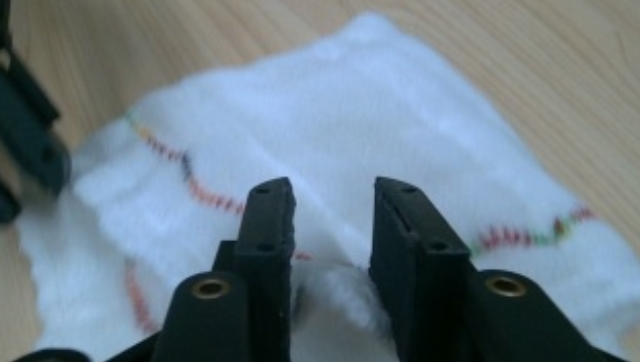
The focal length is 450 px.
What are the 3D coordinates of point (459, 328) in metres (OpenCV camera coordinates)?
(0.023, 0.024, 0.075)

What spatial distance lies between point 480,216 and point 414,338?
0.049 m

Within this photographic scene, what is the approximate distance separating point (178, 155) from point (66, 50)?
0.329 ft

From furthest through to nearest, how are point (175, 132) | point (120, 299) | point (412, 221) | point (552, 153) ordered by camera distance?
point (552, 153), point (175, 132), point (120, 299), point (412, 221)

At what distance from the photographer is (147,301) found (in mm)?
114

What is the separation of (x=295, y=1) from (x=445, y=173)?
0.392 feet

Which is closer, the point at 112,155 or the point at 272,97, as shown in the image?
the point at 112,155

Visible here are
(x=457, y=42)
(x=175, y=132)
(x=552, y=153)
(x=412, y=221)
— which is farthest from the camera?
(x=457, y=42)

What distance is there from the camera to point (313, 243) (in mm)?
112

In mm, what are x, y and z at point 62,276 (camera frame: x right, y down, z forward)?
(-82, 31, 138)

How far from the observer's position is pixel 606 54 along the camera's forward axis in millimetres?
195

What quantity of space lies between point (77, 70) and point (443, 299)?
0.578 feet

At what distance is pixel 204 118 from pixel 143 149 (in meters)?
0.025

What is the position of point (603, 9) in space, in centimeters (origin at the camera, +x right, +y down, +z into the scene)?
(12.7, -7.7, 20.7)

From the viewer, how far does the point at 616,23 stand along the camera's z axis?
0.668 feet

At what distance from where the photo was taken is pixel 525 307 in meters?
0.065

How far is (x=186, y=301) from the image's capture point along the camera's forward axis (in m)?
0.064

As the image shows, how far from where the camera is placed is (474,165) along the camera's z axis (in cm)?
13.8

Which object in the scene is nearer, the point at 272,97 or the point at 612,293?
the point at 612,293

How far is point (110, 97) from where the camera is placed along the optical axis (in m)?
0.177

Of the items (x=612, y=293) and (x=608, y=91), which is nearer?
(x=612, y=293)

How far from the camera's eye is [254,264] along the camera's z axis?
72 millimetres

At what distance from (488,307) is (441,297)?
1.1 cm
